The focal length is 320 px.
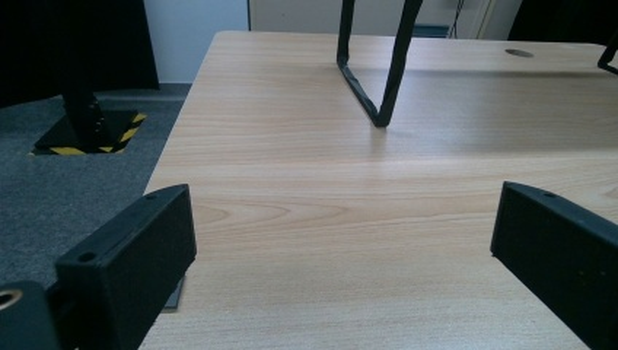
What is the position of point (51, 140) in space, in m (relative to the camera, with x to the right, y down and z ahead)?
(-1.096, -0.147, 1.335)

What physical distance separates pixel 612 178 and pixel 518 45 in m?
0.52

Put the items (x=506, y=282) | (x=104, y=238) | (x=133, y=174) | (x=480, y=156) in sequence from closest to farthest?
(x=104, y=238) → (x=506, y=282) → (x=480, y=156) → (x=133, y=174)

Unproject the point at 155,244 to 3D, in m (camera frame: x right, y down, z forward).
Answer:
(-0.034, 0.015, 0.070)

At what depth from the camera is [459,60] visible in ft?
1.76

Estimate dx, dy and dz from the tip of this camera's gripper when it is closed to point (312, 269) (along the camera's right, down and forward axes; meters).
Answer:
(-0.008, 0.043, 0.058)

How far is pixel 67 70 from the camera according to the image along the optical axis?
1.20m

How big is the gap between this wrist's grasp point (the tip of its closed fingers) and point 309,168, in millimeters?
134

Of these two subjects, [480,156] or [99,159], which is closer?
[480,156]

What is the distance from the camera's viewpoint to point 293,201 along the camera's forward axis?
0.21 meters

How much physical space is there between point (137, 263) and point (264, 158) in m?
0.19

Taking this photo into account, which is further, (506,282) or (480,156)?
(480,156)

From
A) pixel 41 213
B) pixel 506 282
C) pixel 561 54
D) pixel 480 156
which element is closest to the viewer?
pixel 506 282

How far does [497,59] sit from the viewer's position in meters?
0.56

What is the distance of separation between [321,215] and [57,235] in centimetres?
110.5

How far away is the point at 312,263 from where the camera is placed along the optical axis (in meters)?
0.17

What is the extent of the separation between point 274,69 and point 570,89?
422 millimetres

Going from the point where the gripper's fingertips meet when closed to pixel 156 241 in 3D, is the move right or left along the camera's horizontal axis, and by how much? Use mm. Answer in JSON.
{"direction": "left", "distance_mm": 43}

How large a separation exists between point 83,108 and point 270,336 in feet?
4.97

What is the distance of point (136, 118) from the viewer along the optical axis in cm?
157.6

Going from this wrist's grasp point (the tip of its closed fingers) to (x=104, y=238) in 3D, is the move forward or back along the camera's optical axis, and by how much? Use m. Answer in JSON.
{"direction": "back", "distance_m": 0.052}

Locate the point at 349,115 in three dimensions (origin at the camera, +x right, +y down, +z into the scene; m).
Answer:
(0.041, -0.061, 0.327)

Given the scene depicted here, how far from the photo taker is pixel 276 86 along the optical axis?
377 millimetres

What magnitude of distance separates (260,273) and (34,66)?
1894mm

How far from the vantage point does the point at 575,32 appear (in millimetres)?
1403

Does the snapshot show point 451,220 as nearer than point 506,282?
No

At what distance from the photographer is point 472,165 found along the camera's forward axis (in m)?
0.27
